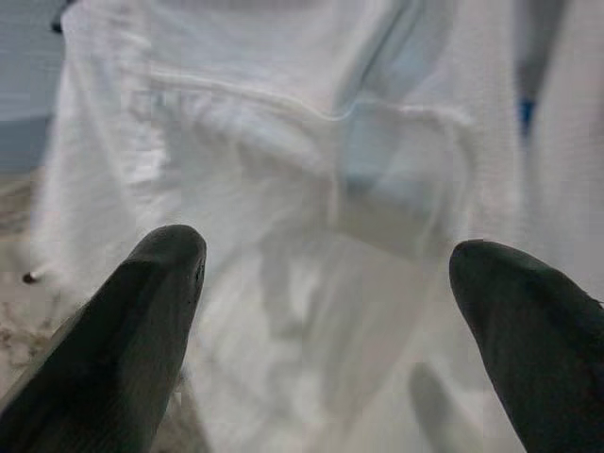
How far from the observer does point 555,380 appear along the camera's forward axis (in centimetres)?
6.6

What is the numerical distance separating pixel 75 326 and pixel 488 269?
0.268 ft

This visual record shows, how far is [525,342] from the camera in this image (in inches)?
2.87

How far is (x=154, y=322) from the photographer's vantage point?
0.227ft

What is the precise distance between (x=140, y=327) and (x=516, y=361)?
7.0 centimetres

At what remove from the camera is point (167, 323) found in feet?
0.25

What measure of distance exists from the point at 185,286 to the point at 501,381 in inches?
2.74

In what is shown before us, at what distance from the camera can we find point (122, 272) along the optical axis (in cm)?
7.3

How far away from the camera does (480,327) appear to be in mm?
89

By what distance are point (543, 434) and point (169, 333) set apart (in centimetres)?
7.3

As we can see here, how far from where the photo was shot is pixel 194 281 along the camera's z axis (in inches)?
3.55

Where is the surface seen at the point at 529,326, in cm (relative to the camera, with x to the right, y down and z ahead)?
(4.2, 1.9, 7.2)

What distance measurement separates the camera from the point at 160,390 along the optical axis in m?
0.08

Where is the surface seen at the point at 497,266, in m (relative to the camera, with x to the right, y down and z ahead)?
(0.042, 0.009, 0.084)

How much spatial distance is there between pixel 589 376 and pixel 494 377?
24 millimetres

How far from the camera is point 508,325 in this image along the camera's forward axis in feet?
0.26

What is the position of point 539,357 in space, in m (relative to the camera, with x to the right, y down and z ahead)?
(0.042, 0.024, 0.069)

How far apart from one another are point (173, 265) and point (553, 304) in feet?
0.23
